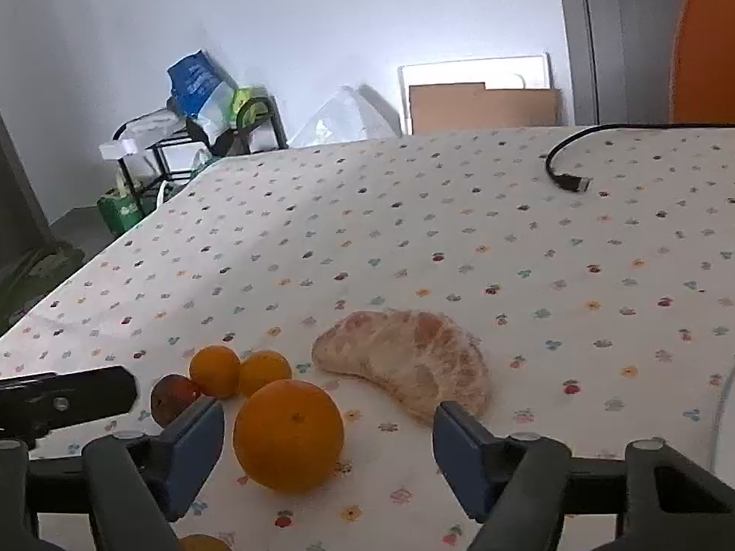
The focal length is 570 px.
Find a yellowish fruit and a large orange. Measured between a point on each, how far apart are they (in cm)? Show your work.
Yellowish fruit: at (216, 367), depth ≈ 26.1 cm
Large orange: at (287, 428), depth ≈ 20.2 cm
Difference across the image ≈ 4.0 cm
Depth difference = 26.1 − 20.2 = 5.9 cm
Straight-line distance = √(difference across the image² + depth difference²) = √(4.0² + 5.9²) = 7.1 cm
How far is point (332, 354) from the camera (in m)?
0.26
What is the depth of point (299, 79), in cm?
185.9
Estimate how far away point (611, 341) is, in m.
0.23
